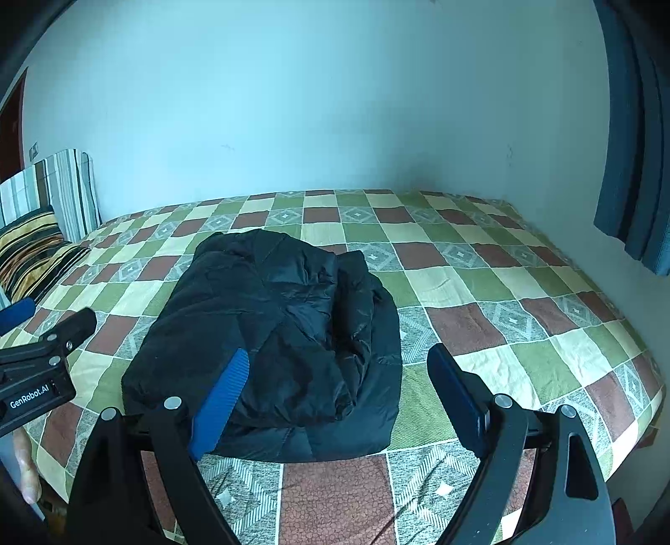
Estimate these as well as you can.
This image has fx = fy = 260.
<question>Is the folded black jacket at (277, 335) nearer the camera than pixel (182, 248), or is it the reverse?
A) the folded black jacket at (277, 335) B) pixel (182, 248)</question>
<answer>A) the folded black jacket at (277, 335)</answer>
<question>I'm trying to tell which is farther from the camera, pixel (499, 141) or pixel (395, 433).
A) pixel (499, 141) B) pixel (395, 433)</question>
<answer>A) pixel (499, 141)</answer>
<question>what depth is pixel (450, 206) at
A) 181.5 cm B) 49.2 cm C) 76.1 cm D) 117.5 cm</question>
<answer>C) 76.1 cm</answer>
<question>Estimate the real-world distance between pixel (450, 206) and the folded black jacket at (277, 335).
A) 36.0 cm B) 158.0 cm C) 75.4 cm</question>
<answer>C) 75.4 cm</answer>
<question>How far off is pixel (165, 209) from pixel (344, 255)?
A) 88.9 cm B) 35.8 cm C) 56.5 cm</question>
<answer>A) 88.9 cm</answer>
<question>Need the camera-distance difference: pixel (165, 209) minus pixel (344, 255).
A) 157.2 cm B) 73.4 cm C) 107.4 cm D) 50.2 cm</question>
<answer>D) 50.2 cm</answer>
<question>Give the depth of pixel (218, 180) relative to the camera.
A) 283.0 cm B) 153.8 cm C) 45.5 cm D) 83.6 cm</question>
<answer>D) 83.6 cm</answer>
